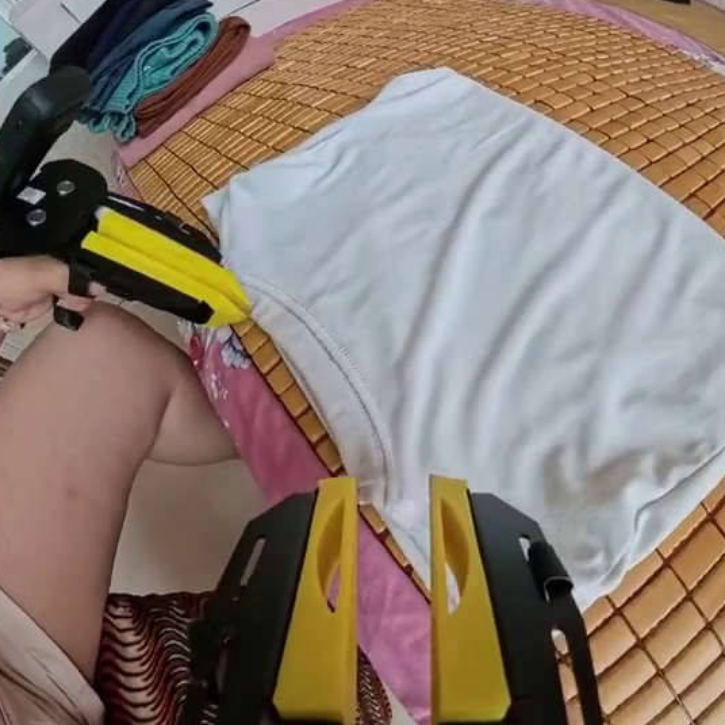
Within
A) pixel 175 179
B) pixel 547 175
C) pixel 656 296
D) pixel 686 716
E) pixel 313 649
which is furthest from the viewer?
pixel 175 179

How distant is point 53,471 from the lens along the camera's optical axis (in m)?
0.30

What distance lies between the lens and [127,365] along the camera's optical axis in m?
0.39

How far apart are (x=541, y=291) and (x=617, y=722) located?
28.5cm

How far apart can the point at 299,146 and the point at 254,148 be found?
0.281 feet

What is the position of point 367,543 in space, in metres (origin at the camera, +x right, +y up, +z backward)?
(0.002, -0.110, -0.219)

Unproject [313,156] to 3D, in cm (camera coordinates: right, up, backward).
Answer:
(-5.7, 23.5, -41.5)

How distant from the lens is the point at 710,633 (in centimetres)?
12.4

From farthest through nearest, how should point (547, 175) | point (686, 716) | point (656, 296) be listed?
point (547, 175), point (656, 296), point (686, 716)

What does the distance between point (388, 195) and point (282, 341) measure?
166 millimetres

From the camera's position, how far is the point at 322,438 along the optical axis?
256mm

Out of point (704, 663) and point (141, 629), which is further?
point (141, 629)

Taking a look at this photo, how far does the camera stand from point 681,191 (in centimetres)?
27.0

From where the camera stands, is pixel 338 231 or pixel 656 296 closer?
pixel 656 296

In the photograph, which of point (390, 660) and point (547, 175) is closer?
point (390, 660)

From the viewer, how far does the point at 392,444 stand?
23.4cm

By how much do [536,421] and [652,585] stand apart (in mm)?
122

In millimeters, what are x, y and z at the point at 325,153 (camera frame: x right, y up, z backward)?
(-43, 236, -411)

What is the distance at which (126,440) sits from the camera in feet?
1.22

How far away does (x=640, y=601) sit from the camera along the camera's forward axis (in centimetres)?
15.0

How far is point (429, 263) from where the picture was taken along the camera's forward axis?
0.29 m

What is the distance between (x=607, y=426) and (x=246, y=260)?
322 millimetres

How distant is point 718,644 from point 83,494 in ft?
1.76
